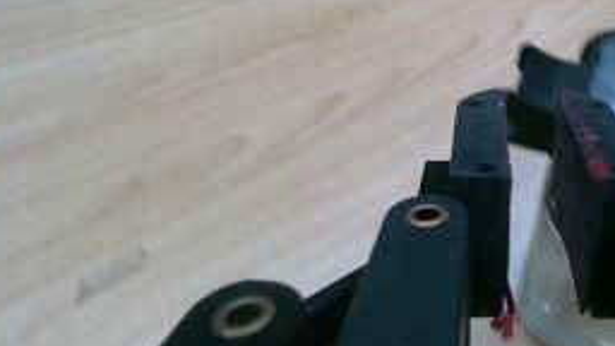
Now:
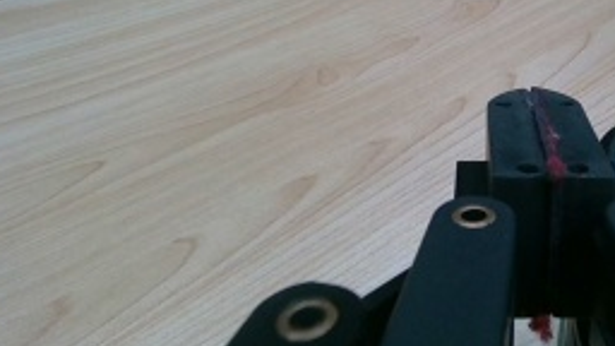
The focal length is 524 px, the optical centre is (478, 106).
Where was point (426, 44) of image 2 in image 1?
out of view
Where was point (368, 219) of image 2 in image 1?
[390, 130]
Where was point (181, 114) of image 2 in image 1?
[227, 40]
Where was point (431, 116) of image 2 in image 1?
[446, 51]
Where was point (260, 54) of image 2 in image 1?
out of view
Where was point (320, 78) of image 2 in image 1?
[349, 15]
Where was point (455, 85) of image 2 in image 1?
[469, 26]
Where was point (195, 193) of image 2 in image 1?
[242, 103]
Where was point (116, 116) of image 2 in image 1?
[171, 39]
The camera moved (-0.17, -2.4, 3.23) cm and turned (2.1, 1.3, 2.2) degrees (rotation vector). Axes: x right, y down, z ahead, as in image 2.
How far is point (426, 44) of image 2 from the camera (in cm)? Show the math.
Same point in image 1: out of view, so can't triangulate
Depth ≈ 29.8 cm
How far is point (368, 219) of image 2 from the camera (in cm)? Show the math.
Same point in image 1: (390, 130)
Lens distortion: small
Corrected for the turn = (390, 130) rotated by (-2.1, -1.3, -2.2) degrees = (379, 153)
Disparity in y = 153 - 219 = -66 px
Pixels from centre = 153 - 106 = 47 px
Depth = (focal length × move down - pixels from centre × move ahead) / disparity = (524 × (-2.4) - 47 × 3.23) / (-66) = (-1257.6 - 151.81) / (-66) = -1409.41 / (-66) = 21.4 cm
